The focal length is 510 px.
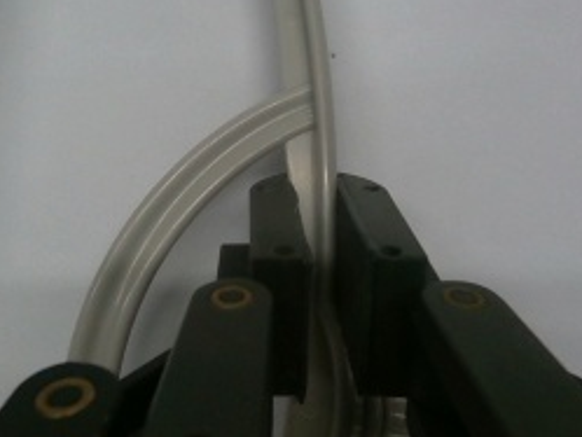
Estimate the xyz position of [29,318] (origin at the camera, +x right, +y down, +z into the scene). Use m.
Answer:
(-0.060, 0.023, 0.114)

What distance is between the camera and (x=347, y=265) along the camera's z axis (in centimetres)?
8.5

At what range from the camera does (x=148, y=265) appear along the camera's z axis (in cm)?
8.9

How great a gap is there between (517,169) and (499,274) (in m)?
0.026

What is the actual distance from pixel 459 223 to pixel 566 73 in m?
0.047

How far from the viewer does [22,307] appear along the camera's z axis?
0.114 metres

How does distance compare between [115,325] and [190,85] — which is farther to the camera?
[190,85]

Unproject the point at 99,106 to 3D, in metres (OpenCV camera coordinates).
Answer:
(-0.047, -0.028, 0.121)

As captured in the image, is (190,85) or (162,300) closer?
(162,300)

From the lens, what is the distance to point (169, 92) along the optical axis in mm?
123

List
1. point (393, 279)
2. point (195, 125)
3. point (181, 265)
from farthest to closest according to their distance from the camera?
point (195, 125) → point (181, 265) → point (393, 279)

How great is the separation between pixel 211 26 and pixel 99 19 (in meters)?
0.029

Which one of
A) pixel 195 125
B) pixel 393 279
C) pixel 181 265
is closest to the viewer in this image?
pixel 393 279

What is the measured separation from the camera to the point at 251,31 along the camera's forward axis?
0.407 feet

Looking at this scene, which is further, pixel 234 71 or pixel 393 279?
pixel 234 71

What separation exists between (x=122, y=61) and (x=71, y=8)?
2.0cm

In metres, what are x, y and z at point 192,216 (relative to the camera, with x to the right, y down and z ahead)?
(-0.018, 0.000, 0.090)

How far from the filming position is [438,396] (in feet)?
0.225

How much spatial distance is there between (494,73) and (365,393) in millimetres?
87

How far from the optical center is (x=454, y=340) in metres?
0.064

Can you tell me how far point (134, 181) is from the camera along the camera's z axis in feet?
0.393

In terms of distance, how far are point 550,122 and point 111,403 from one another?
0.116 meters

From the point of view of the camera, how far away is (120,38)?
0.123 m
